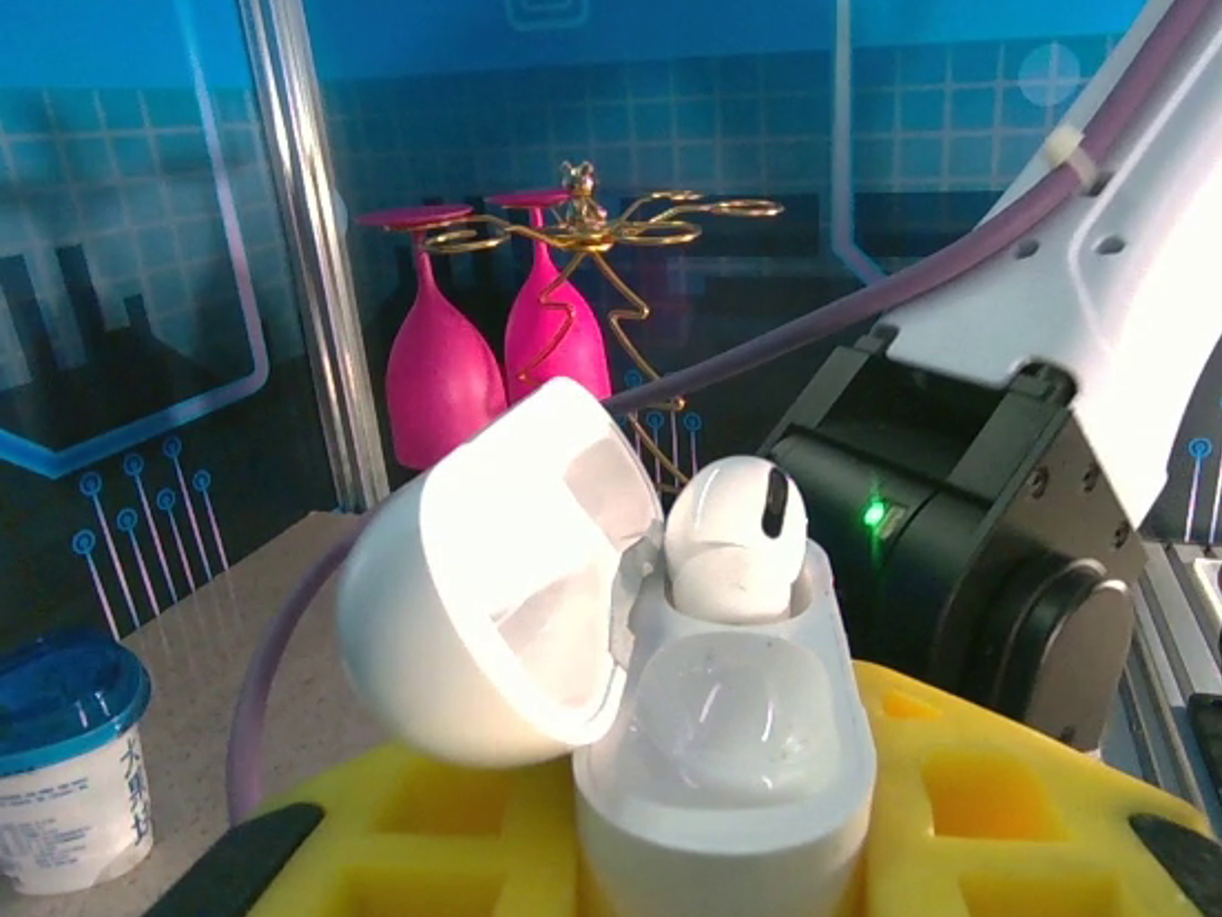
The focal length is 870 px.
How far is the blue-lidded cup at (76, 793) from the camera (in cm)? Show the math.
Physical span ~ 12.7 cm
Opposite edges: (76, 634), (76, 889)
Span in pixels = 889 - 634 = 255 px
Depth = focal length * physical span / span in pixels = 870 * 12.7 / 255 = 43.3 cm
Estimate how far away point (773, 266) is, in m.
0.735
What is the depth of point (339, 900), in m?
0.060
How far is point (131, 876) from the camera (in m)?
0.448
